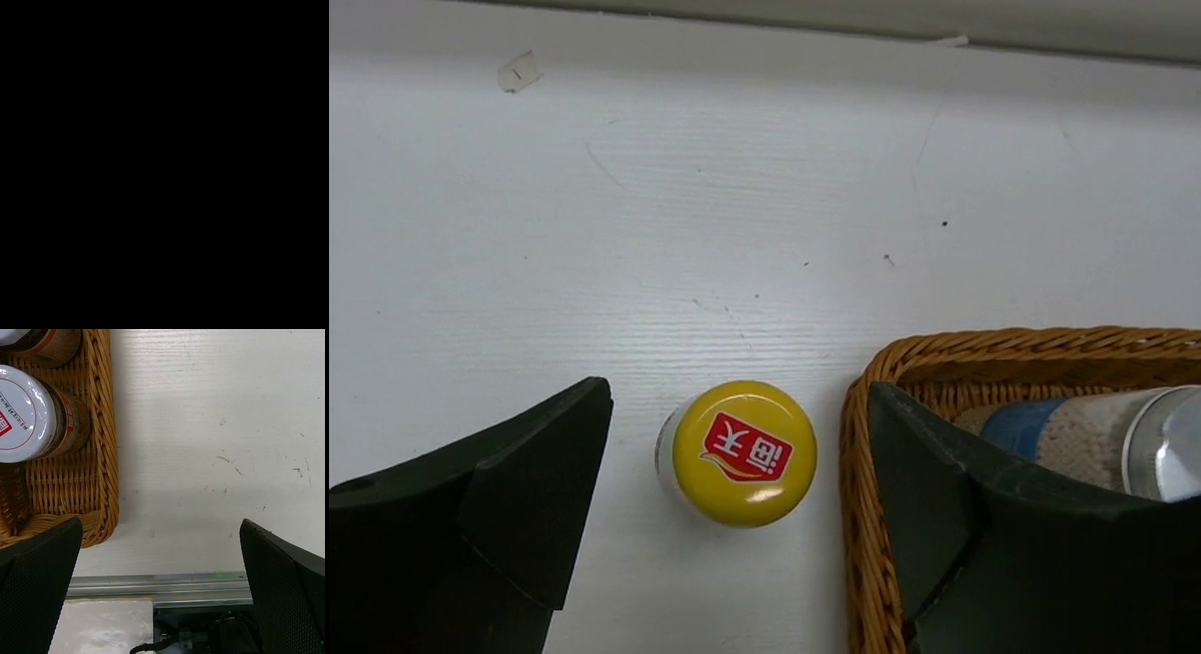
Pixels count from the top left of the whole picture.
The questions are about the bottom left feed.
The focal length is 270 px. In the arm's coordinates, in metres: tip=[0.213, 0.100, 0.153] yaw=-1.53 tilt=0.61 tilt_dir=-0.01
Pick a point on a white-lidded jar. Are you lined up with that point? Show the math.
White-lidded jar: at (6, 412)
Spot straight below the gripper: (162, 474)
Offset right in the image ≈ -0.098 m
Offset up in the image ≈ 0.062 m
Image right, in the arm's axes = (cos(yaw), sin(yaw)) = (cos(-1.53), sin(-1.53)) = (0.041, -0.999)
Image up, in the arm's axes = (-sin(yaw), cos(yaw)) = (0.999, 0.041)
Move = offset right × image right + offset up × image up = -0.098 × (0.041, -0.999) + 0.062 × (0.999, 0.041) = (0.058, 0.100) m
New position = tip + move = (0.213, 0.100) + (0.058, 0.100) = (0.271, 0.200) m
Distance to move = √(0.058² + 0.100²) = 0.116 m
Lined up (within 0.02 m)? 0.116 ≥ 0.02, so no
